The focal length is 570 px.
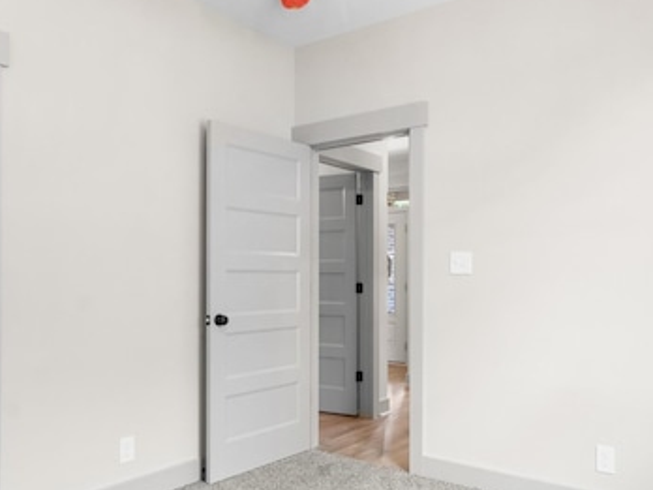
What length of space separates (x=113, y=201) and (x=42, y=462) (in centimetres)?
121

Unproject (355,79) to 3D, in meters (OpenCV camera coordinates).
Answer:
(0.19, -1.00, 3.57)

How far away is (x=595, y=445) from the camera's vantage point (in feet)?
8.47

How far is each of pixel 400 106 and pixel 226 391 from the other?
190 centimetres

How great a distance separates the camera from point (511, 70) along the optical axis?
9.76 feet

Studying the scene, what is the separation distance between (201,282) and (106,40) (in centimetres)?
128

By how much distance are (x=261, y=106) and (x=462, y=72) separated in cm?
125

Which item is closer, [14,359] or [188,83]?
[14,359]

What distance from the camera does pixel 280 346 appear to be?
11.5ft

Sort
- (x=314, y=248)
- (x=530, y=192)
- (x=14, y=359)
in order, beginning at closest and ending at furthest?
(x=14, y=359)
(x=530, y=192)
(x=314, y=248)

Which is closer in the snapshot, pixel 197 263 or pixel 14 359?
pixel 14 359

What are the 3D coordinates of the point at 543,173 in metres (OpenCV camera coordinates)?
(1.08, -0.35, 2.82)

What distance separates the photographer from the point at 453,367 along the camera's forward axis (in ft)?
10.0

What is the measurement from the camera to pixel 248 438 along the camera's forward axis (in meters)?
3.26

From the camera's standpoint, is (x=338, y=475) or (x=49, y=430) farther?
(x=338, y=475)

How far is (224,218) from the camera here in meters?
3.19

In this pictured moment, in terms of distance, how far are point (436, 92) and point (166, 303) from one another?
187 centimetres

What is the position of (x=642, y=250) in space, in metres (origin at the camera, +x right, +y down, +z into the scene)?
(1.43, 0.03, 2.51)

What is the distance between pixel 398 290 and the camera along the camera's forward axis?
7.80 meters

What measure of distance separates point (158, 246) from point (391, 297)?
17.0ft

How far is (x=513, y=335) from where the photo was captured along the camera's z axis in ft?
9.41

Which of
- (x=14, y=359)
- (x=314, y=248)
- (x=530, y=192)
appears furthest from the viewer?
(x=314, y=248)

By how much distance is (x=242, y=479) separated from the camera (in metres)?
3.11
